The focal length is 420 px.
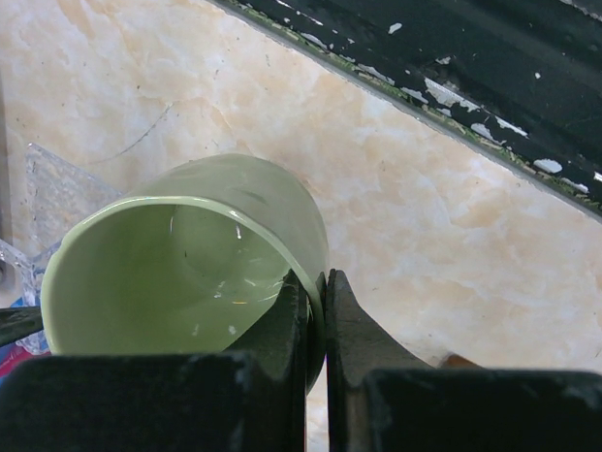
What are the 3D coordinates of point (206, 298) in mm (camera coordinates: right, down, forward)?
(-43, 33, 193)

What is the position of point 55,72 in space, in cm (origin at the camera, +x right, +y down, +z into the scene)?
(-15.5, -9.7, 27.0)

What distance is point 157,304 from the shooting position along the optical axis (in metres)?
0.176

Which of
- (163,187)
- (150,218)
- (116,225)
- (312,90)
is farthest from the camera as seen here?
(312,90)

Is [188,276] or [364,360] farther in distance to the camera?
[188,276]

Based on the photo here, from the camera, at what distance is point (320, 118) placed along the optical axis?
0.724ft

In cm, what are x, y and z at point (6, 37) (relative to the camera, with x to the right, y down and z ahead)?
(-18.6, -11.9, 27.1)

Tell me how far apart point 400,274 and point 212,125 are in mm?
143

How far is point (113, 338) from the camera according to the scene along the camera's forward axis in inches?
6.10

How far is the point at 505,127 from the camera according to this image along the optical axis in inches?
7.38

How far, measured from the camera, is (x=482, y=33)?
171 mm

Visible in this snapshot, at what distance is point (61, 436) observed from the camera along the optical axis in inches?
1.21

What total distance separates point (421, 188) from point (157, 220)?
0.132 m

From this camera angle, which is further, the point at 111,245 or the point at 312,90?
the point at 312,90

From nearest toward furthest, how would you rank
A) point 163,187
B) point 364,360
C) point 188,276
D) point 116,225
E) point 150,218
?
point 364,360
point 163,187
point 116,225
point 150,218
point 188,276

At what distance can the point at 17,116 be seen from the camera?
30.4 cm

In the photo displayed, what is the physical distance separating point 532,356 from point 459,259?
0.082m

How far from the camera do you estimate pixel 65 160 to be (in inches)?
12.20

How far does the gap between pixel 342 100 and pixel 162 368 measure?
0.195 meters

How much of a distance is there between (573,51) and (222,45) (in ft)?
0.534

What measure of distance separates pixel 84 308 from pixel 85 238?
0.031 metres

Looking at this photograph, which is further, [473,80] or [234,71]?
[234,71]

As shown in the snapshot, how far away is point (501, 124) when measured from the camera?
187 mm
